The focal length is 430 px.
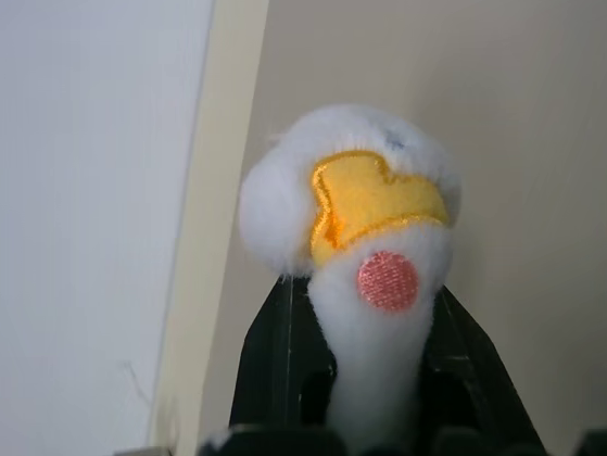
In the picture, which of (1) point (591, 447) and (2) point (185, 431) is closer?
(1) point (591, 447)

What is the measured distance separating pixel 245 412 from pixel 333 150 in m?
0.04

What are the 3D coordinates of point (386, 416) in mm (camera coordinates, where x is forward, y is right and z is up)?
(60, 12, -27)

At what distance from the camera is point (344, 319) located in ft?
0.20

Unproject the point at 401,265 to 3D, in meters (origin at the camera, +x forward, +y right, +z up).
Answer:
(0.061, 0.014, -0.005)

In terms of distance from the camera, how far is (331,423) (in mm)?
61

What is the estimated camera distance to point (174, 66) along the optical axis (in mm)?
555

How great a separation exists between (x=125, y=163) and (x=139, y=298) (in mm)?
184

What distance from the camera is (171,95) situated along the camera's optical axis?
560 mm

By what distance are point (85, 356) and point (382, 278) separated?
24.69 inches

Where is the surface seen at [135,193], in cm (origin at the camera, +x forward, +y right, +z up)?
(56.5, -22.1, 4.5)

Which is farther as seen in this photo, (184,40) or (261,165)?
(184,40)

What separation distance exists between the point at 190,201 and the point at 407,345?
0.53m

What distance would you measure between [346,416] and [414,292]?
0.065 feet

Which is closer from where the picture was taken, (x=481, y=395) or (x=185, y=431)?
(x=481, y=395)

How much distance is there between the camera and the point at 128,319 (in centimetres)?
59.2

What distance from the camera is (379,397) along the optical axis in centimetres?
6.0

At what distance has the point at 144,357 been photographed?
0.61 m

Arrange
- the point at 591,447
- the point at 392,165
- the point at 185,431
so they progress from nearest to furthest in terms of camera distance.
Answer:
1. the point at 591,447
2. the point at 392,165
3. the point at 185,431

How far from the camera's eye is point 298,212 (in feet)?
0.23

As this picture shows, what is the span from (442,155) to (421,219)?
0.02 meters

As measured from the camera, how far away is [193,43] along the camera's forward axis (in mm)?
559

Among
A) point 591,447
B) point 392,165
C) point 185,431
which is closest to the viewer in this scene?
point 591,447
